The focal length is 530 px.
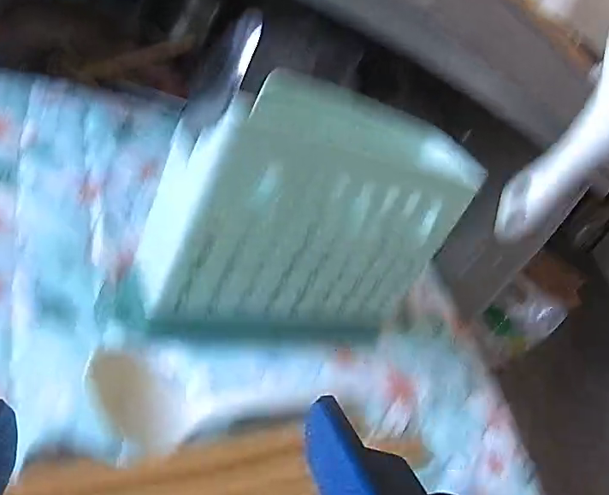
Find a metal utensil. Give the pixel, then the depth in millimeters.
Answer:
(233, 66), 203 millimeters

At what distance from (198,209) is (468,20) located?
0.35 metres

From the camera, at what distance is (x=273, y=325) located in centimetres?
30.4

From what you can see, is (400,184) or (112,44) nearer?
(400,184)

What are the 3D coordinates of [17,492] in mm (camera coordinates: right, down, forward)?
(-100, 91, 156)

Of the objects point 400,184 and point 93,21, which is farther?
point 93,21

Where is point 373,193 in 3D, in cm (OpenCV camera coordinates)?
(3.7, -2.8, 27.4)

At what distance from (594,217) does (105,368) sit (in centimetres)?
484.8

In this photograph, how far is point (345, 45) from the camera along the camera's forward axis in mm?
697

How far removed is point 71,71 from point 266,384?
0.46 metres

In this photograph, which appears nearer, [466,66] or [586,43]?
[466,66]

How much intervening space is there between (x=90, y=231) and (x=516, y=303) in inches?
35.35

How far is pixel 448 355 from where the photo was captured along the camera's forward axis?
0.42 m

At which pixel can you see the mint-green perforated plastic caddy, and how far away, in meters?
(296,220), 0.261 meters

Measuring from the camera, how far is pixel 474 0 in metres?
0.42

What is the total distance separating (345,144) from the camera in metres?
0.24

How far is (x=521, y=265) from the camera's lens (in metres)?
0.83

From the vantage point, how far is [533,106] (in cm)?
58.2

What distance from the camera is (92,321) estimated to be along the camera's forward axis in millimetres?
246
